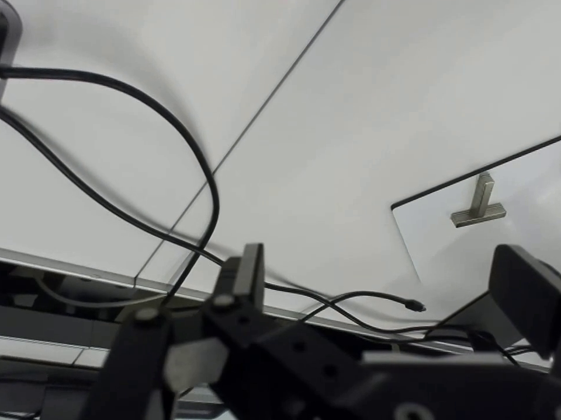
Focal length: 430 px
Under 800 mm from the camera, pixel (438,200)? Return a boolean.
=> true
please estimate depth for pixel (344,47)
In millimeters, please. Number only.
=> 330
How much more distant from the viewpoint is pixel (212,275) than pixel (89,116)? In millimeters, please. Number only.
=> 184
